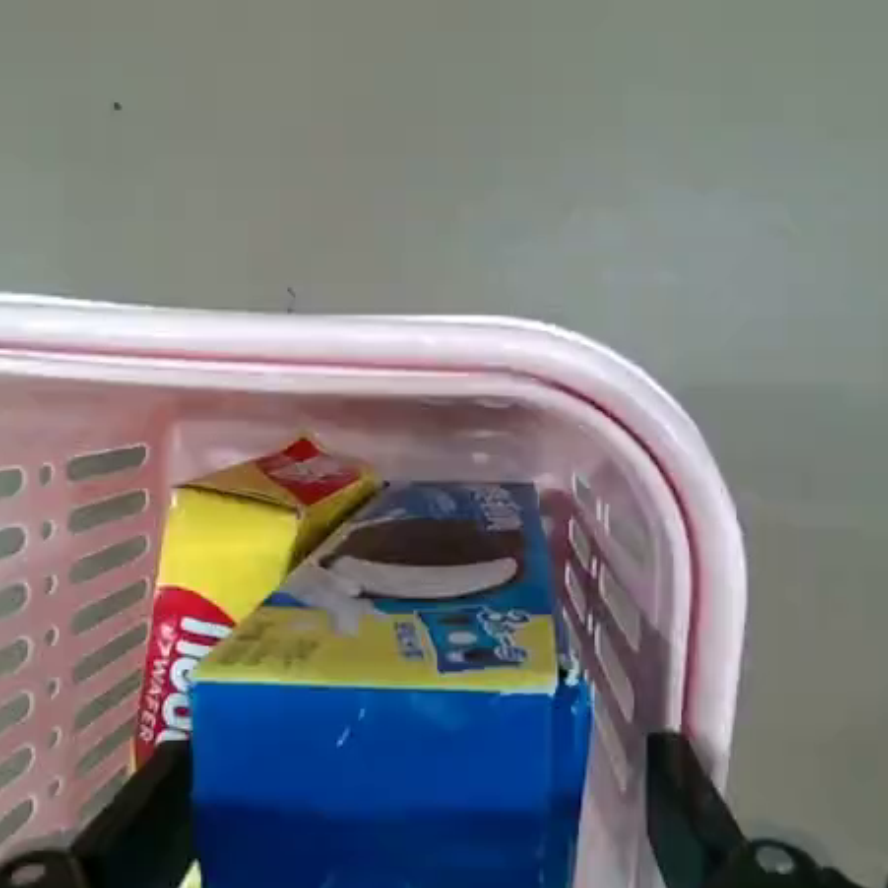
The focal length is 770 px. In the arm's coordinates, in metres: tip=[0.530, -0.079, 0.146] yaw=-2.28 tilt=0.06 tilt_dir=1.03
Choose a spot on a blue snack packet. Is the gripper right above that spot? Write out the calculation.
Blue snack packet: at (398, 770)
Spot straight below the gripper: (429, 743)
Gap right in the picture ~ -0.001 m
Gap up in the picture ~ 0.012 m (measured parallel to the ground, though from here the point appears below the landing spot)
Picture right, in the arm's axes = (cos(yaw), sin(yaw)) = (cos(-2.28), sin(-2.28)) = (-0.651, -0.759)
Picture up, in the arm's axes = (-sin(yaw), cos(yaw)) = (0.759, -0.651)
Move = gap right * picture right + gap up * picture up = -0.001 * (-0.651, -0.759) + 0.012 * (0.759, -0.651) = (0.010, -0.007) m
New position = tip + move = (0.530, -0.079) + (0.010, -0.007) = (0.540, -0.086) m
Length of the move = sqrt(0.010**2 + (-0.007)**2) = 0.012 m
Lined up (within 0.02 m)? 0.012 < 0.02, so yes
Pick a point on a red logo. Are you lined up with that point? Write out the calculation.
Red logo: at (178, 636)
Spot straight below the gripper: (429, 743)
Gap right in the picture ~ -0.075 m
Gap up in the picture ~ 0.004 m
Picture right, in the arm's axes = (cos(yaw), sin(yaw)) = (cos(-2.28), sin(-2.28)) = (-0.651, -0.759)
Picture up, in the arm's axes = (-sin(yaw), cos(yaw)) = (0.759, -0.651)
Move = gap right * picture right + gap up * picture up = -0.075 * (-0.651, -0.759) + 0.004 * (0.759, -0.651) = (0.052, 0.054) m
New position = tip + move = (0.530, -0.079) + (0.052, 0.054) = (0.582, -0.025) m
Length of the move = sqrt(0.052**2 + 0.054**2) = 0.075 m
Lined up (within 0.02 m)? 0.075 >= 0.02, so no
